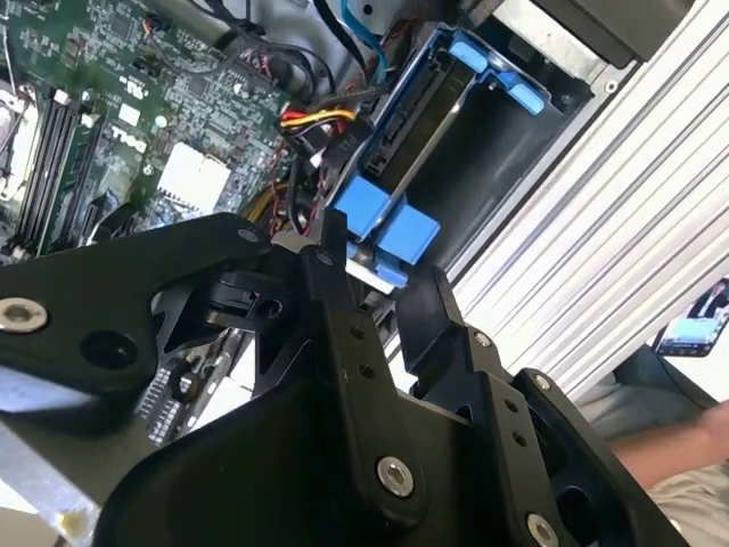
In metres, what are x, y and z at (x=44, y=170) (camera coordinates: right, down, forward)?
(-0.248, -0.080, 0.346)

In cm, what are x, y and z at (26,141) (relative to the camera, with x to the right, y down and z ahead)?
(-25.7, -10.0, 34.0)

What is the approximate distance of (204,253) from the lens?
93 mm

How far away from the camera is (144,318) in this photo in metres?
0.071

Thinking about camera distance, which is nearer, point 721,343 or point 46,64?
point 46,64

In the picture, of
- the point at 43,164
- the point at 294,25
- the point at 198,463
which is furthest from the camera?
the point at 43,164

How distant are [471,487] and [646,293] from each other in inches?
17.11

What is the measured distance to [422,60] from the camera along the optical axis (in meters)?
0.193

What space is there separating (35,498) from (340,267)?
73 millimetres

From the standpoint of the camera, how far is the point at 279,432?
0.071m

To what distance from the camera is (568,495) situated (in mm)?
93

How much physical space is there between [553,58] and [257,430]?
0.176 metres

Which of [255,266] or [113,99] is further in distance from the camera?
[113,99]

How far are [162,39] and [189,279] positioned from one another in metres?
0.294

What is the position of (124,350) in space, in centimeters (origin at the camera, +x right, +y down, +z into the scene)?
(-3.6, 1.2, 6.7)

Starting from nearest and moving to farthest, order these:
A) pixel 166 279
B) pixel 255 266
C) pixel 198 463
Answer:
pixel 198 463 < pixel 166 279 < pixel 255 266

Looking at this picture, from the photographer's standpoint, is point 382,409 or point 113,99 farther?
point 113,99

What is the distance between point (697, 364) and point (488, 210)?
1.849 feet

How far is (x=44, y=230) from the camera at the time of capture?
0.345 m

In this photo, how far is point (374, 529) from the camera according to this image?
5.8cm

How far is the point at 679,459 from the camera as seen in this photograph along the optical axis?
2.309 feet

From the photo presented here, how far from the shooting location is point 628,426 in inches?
29.30

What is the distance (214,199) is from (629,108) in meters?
0.334
